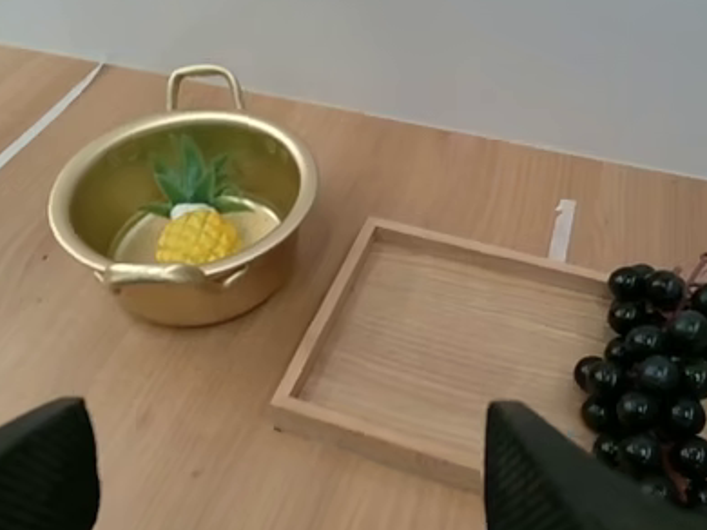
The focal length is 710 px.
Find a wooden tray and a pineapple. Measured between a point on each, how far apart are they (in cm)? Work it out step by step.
Wooden tray: at (457, 343), depth ≈ 42.9 cm
Pineapple: at (198, 235), depth ≈ 43.2 cm
Difference across the image ≈ 17.1 cm
Depth difference = 43.2 - 42.9 = 0.3 cm
Total distance = √(difference across the image² + depth difference²) = √(17.1² + 0.3²) = 17.1 cm
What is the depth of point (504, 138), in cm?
58.9
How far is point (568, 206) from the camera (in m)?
0.53
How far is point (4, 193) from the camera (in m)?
0.55
